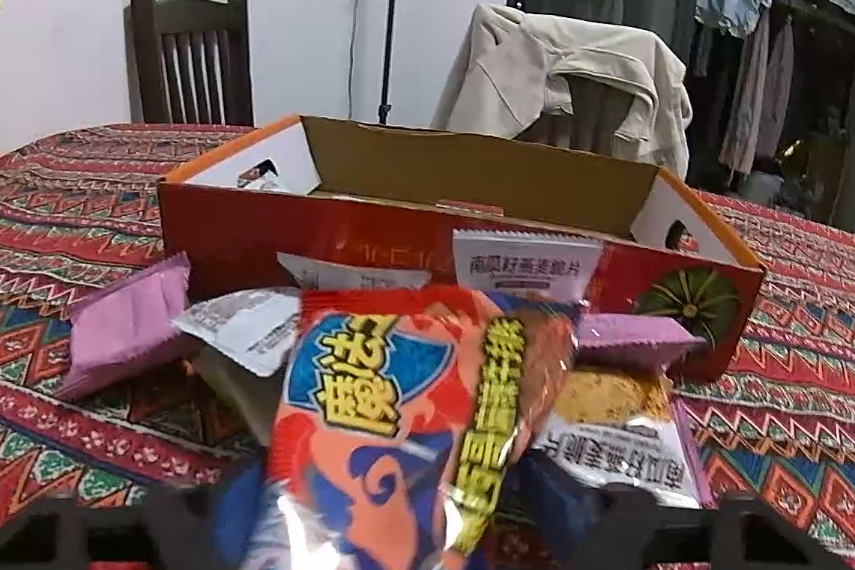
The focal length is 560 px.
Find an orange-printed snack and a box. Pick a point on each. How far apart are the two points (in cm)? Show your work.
Orange-printed snack: pixel (414, 396), depth ≈ 13.8 cm
Box: pixel (326, 170), depth ≈ 47.7 cm
Gap across the image ≈ 17.1 cm
Depth gap = 47.7 - 13.8 = 33.9 cm
Total distance = sqrt(gap across the image^2 + depth gap^2) = sqrt(17.1^2 + 33.9^2) = 38.0 cm
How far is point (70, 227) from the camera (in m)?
0.390
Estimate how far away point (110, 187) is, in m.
0.482
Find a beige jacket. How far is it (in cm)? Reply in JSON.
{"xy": [513, 65], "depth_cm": 108.1}
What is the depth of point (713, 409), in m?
0.250
